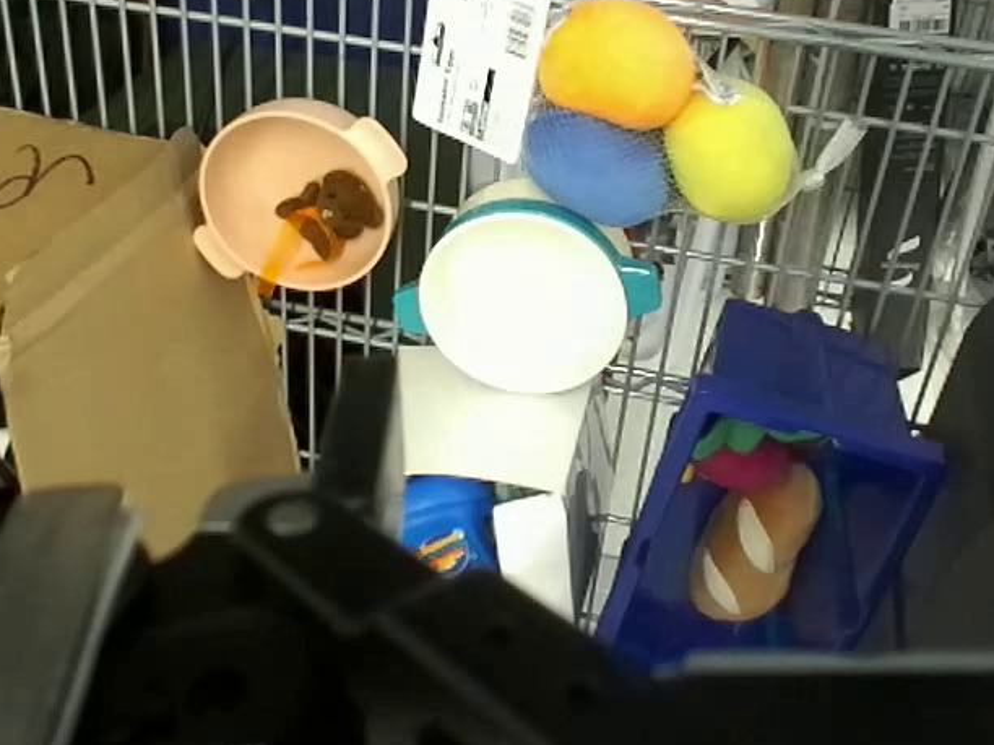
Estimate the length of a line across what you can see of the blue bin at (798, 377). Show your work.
Actual span: about 13.4 cm
Edge pixels: (660, 462), (900, 566)
Apparent span = sqrt((900 - 660)^2 + (566 - 462)^2) = 262 px
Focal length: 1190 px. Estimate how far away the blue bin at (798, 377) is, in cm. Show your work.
Distance = focal length * actual span / apparent span = 1190 * 13.4 / 262 = 60.9 cm
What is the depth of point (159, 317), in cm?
72.2
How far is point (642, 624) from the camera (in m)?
0.748
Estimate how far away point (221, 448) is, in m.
0.802
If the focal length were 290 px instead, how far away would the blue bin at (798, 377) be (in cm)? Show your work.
Distance = focal length * actual span / apparent span = 290 * 13.4 / 262 = 14.8 cm
